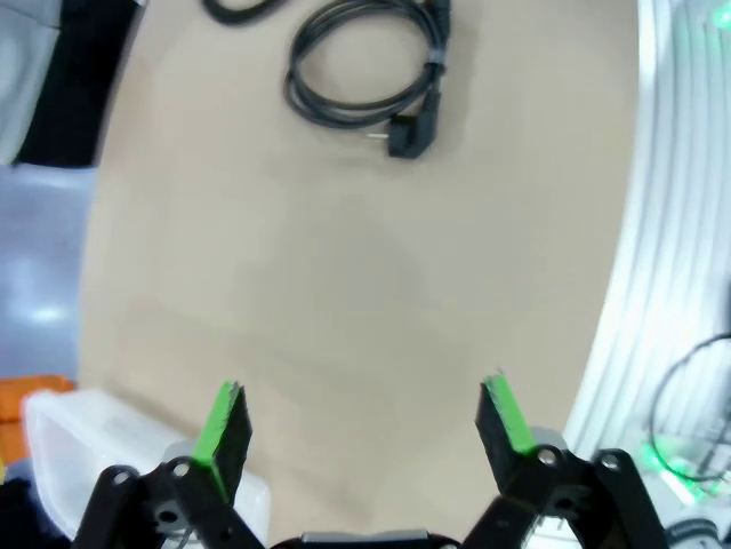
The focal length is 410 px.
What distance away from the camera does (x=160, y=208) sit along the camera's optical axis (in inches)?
16.71

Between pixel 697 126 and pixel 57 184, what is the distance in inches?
94.81

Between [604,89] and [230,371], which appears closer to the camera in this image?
[604,89]

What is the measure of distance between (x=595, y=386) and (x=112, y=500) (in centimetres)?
51.9

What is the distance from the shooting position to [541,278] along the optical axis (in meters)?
0.328

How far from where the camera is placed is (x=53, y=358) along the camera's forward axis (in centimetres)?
176.7

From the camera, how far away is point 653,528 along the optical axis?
2.54 inches

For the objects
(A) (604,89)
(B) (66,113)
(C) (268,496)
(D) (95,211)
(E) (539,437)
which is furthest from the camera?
(B) (66,113)

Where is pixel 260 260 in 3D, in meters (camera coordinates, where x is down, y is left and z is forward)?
(-0.020, 0.101, 0.394)

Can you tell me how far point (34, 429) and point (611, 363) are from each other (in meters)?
0.736

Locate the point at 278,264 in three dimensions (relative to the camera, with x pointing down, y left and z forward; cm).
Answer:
(-1.6, 8.2, 38.9)

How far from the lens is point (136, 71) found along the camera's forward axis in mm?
428

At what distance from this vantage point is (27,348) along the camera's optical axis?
183.8cm

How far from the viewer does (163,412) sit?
44.4cm

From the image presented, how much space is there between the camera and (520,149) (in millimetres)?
324

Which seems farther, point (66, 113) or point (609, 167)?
point (66, 113)

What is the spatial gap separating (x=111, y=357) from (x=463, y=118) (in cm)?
49.7

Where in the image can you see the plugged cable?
(367,71)
